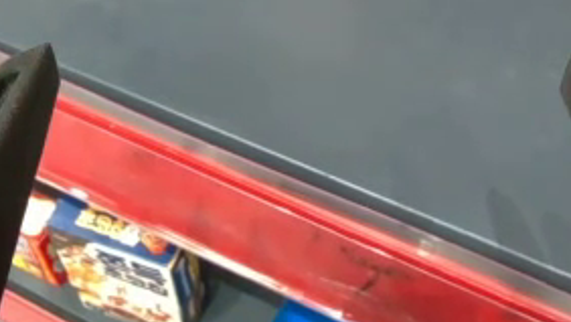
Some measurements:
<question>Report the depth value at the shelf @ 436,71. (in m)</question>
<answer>0.242 m.</answer>
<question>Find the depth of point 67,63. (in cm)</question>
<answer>23.8 cm.</answer>
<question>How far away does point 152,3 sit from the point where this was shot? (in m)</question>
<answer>0.254 m.</answer>
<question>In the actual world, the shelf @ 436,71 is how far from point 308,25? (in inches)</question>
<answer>2.0 in.</answer>
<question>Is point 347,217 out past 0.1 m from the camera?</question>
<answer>Yes.</answer>
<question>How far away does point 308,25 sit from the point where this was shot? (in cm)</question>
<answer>25.1 cm.</answer>
